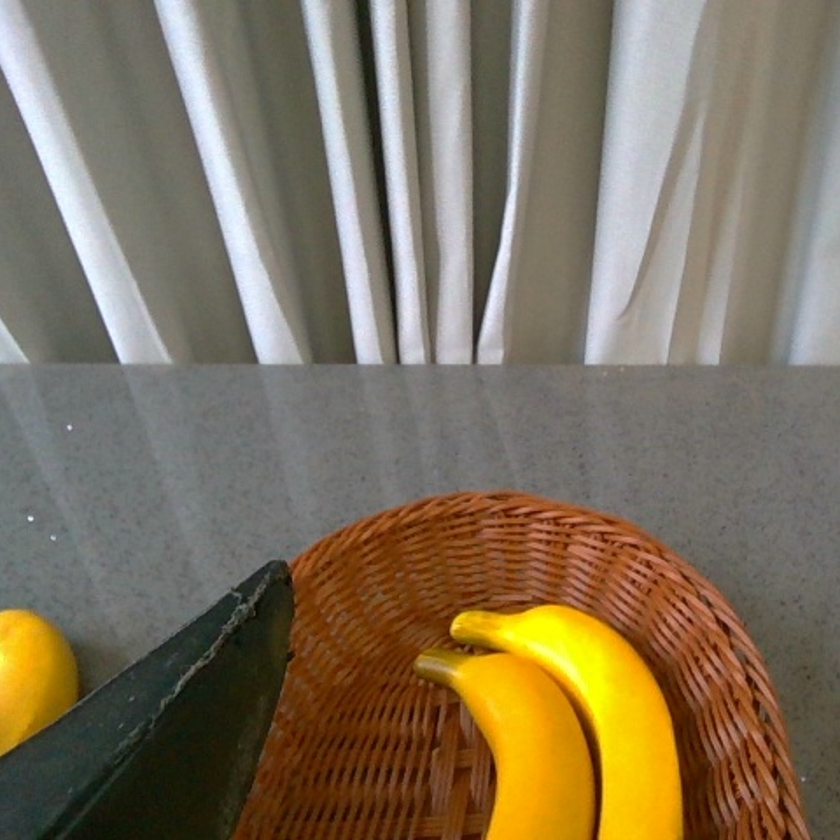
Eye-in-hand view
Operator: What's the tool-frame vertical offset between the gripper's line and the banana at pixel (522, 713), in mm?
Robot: Roughly 176 millimetres down.
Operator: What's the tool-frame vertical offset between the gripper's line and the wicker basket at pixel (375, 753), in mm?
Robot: Roughly 213 millimetres down.
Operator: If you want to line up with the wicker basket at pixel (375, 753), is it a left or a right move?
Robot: The answer is left.
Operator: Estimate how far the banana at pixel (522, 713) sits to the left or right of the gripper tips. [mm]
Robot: Estimate: 10 millimetres left.
